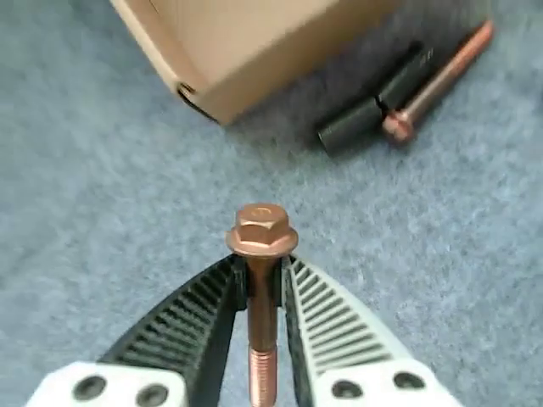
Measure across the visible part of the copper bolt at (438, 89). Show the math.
True span ≈ 6.9 cm
Opposite edges: (389, 136), (490, 41)
Span in the image = √((490 − 389)² + (136 − 41)²) = 139 px
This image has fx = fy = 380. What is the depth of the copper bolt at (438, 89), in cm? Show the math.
Distance = focal length × true span / span in the image = 380 × 6.9 / 139 = 18.9 cm
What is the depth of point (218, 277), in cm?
11.5
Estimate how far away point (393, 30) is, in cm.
20.4
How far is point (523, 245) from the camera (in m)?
0.20
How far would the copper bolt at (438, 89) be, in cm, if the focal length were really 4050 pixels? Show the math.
Distance = focal length × true span / span in the image = 4050 × 6.9 / 139 = 201.0 cm
